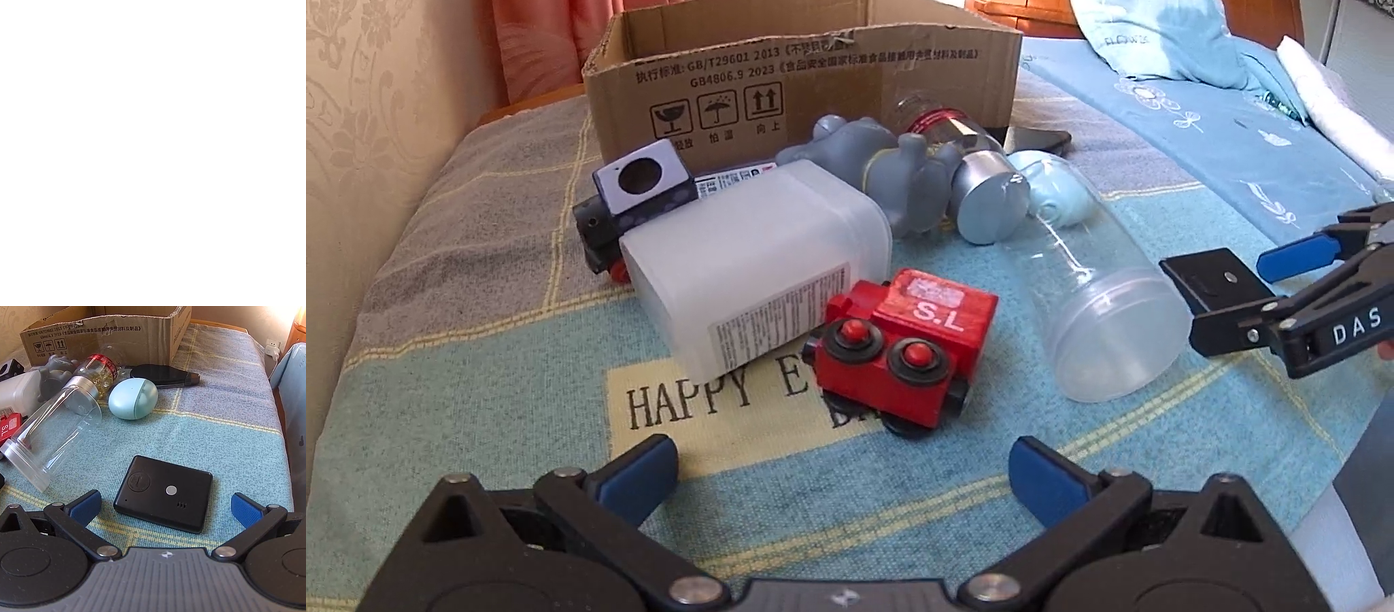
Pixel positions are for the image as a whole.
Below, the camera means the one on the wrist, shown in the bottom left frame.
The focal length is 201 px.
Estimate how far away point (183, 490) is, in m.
0.15
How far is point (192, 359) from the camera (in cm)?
28.3
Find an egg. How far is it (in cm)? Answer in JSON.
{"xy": [133, 398], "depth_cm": 19.2}
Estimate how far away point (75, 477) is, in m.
0.16
